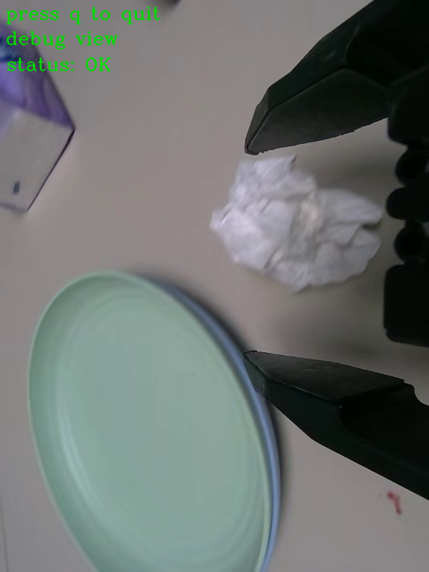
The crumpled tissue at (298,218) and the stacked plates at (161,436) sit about 14.8 cm from each other.
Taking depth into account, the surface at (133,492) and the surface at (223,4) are 29.1 cm apart.
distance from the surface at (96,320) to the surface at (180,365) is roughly 6.9 cm
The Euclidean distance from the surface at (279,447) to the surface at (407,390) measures 10.7 cm.
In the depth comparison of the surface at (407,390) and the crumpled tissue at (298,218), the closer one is the surface at (407,390).
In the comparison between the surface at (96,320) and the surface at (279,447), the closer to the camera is the surface at (279,447).
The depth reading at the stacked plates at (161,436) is 20.7 cm.
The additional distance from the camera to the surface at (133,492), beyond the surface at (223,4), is 3.5 cm.
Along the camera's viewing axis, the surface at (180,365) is 19.4 cm out.
